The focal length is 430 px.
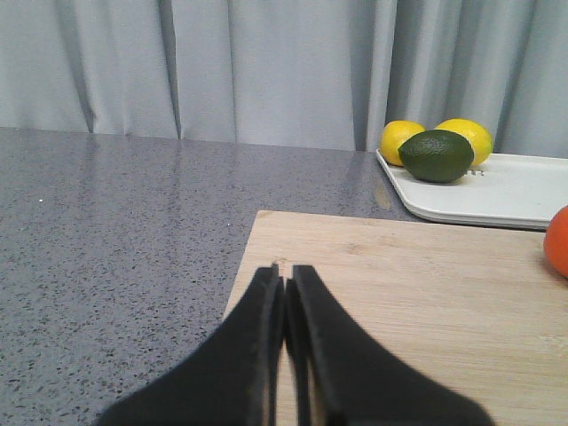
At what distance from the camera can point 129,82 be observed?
26.40 inches

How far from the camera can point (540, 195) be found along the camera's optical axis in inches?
20.68

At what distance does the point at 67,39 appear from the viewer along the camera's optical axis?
2.151ft

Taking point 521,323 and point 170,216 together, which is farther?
point 170,216

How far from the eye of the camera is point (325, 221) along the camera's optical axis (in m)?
0.376

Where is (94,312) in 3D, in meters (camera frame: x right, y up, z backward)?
(-0.116, -0.073, -0.267)

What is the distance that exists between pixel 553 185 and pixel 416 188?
192 mm

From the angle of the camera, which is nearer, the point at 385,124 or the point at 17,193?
the point at 17,193

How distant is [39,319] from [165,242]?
0.115 meters

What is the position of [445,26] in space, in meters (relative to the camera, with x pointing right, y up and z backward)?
(0.246, 0.257, -0.673)

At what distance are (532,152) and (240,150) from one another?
47.3cm

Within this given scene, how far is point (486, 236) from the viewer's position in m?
0.371

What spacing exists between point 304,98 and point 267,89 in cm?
6.0

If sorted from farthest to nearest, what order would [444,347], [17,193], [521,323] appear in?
[17,193] → [521,323] → [444,347]

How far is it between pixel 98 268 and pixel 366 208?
26.8cm

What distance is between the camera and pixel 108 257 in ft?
1.091

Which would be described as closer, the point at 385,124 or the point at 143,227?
the point at 143,227

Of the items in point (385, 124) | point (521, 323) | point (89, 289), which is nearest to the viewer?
point (521, 323)

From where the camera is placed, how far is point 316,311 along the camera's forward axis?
9.3 cm

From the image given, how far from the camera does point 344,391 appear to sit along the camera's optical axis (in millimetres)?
63

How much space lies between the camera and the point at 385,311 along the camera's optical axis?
258mm

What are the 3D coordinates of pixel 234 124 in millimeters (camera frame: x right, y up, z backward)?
(-80, 110, -699)

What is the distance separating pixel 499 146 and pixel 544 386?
0.614 m
